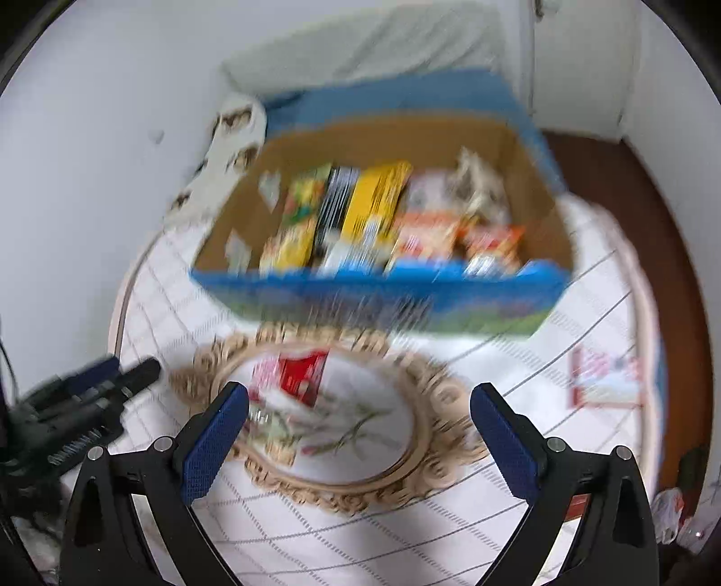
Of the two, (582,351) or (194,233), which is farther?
(194,233)

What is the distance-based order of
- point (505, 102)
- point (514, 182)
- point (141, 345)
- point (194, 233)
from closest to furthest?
point (514, 182) < point (141, 345) < point (194, 233) < point (505, 102)

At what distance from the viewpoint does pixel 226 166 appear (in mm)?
1031

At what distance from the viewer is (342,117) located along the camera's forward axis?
40.73 inches

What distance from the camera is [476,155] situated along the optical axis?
30.9 cm

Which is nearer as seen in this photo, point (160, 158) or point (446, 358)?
point (446, 358)

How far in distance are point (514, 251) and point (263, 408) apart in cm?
32.1

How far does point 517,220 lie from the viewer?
0.276 meters

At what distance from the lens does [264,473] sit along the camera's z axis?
0.842ft

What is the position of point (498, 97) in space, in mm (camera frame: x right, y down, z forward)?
(613, -900, 855)

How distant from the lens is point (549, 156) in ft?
2.333

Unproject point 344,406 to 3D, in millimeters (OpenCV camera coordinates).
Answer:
(-13, 104, 267)

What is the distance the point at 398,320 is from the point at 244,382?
0.193 metres

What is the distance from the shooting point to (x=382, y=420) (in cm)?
25.4

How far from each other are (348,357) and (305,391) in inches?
2.29

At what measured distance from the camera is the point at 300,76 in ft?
3.764

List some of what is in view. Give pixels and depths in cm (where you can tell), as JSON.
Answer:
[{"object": "dark wooden floor", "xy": [639, 189]}, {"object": "small red-edged packet", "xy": [604, 378]}, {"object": "woven-rimmed plate", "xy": [418, 455], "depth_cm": 23.3}, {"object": "red snack packet", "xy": [302, 371], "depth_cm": 28.9}]

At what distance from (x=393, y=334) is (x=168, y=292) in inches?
13.70
